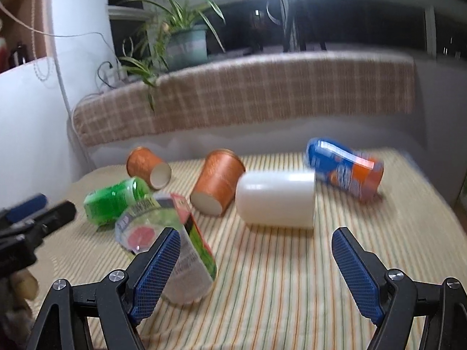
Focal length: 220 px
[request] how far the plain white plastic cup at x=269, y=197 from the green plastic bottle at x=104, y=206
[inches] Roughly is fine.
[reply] 11 inches
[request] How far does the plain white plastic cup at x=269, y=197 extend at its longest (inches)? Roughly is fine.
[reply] 4 inches
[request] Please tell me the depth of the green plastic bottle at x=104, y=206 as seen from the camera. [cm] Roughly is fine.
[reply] 30 centimeters
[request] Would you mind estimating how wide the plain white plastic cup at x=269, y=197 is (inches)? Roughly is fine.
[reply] 3 inches
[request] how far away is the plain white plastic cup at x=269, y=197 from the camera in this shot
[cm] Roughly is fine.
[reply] 26 centimeters
